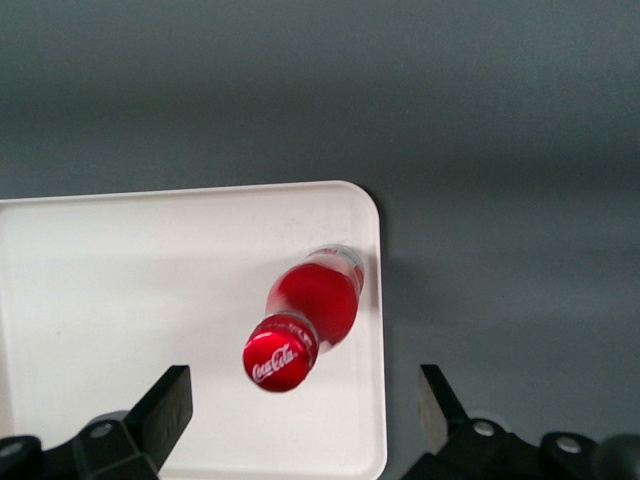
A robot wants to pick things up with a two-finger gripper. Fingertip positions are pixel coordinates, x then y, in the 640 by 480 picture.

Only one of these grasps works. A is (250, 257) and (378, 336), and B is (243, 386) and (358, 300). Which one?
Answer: B

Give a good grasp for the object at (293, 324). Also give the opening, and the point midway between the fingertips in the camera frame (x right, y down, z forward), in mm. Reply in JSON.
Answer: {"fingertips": [[244, 307], [336, 363]], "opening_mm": 53, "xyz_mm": [-17, 47, 190]}

